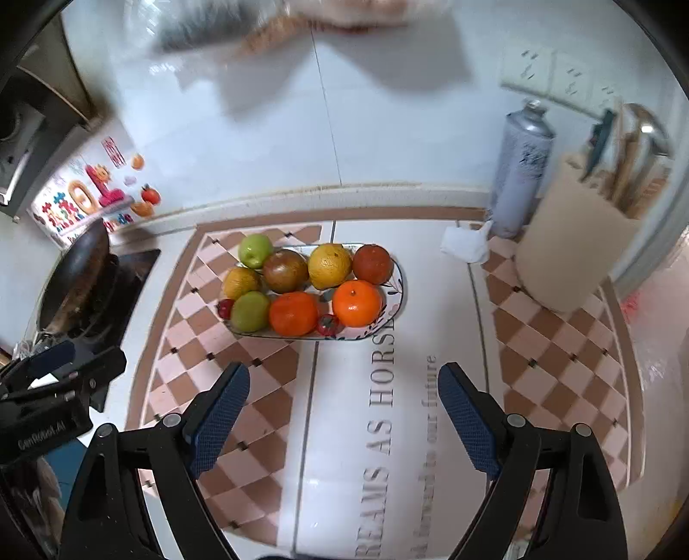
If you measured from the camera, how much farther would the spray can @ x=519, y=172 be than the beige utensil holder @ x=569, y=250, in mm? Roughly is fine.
approximately 55 mm
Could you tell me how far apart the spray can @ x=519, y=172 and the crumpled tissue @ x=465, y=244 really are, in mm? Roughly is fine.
approximately 150 mm
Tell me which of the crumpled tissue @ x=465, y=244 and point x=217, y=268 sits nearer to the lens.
the crumpled tissue @ x=465, y=244
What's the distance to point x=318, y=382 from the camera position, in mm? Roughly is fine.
approximately 325 mm
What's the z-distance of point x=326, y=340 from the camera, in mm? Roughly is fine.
approximately 355 mm
